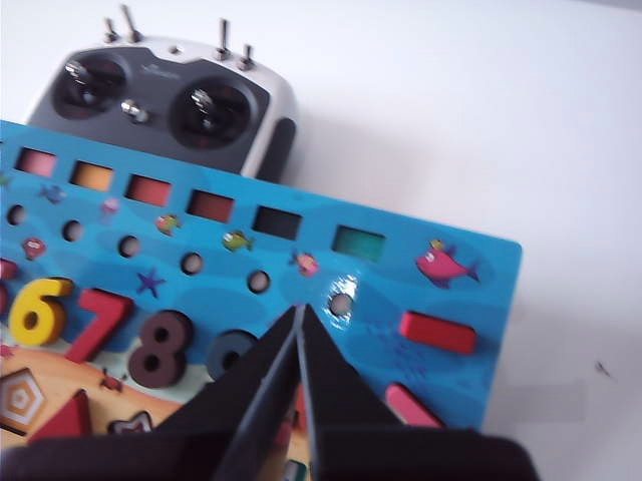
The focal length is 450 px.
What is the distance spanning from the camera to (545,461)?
0.238 m

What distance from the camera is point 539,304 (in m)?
0.273

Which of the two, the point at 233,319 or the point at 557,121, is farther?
the point at 557,121

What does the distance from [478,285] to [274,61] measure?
9.91 inches

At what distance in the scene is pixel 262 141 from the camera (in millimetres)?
276

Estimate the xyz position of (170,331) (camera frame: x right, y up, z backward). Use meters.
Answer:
(-0.081, -0.048, -0.237)

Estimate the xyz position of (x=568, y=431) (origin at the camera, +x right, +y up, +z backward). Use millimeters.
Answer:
(128, -103, -244)

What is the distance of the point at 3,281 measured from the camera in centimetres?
26.3

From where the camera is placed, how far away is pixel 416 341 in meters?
0.223

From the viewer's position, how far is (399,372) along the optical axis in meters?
0.223

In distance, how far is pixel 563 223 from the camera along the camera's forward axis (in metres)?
0.294

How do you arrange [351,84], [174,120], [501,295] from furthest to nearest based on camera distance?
[351,84] > [174,120] > [501,295]

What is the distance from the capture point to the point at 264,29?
38.6cm

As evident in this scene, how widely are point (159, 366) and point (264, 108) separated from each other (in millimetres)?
162

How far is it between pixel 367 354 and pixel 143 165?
0.163m

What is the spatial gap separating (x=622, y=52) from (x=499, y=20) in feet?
0.318

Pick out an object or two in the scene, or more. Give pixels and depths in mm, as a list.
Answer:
- puzzle board (441, 312): 223 mm
- remote controller (162, 95): 292 mm

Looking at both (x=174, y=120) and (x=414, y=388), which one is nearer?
(x=414, y=388)
